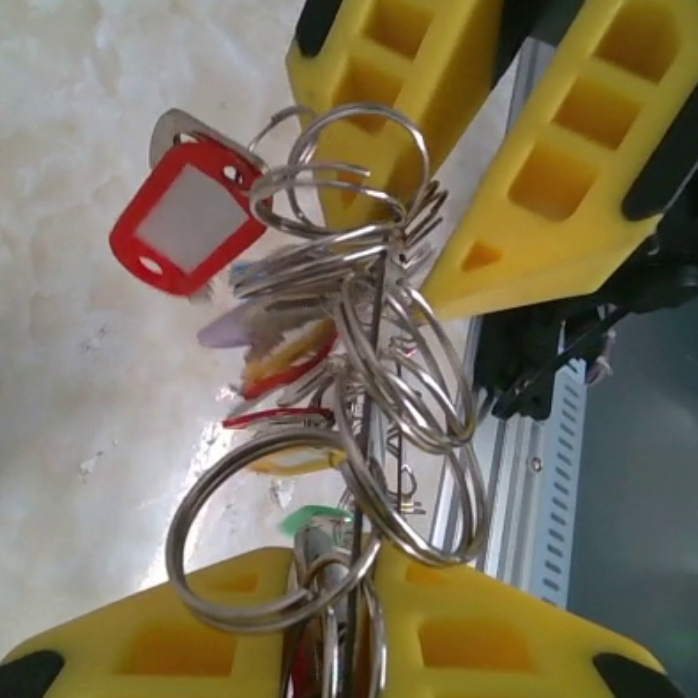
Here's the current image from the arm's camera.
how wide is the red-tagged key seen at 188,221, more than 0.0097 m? Yep.
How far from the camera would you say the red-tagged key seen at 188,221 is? About 12.8 cm.
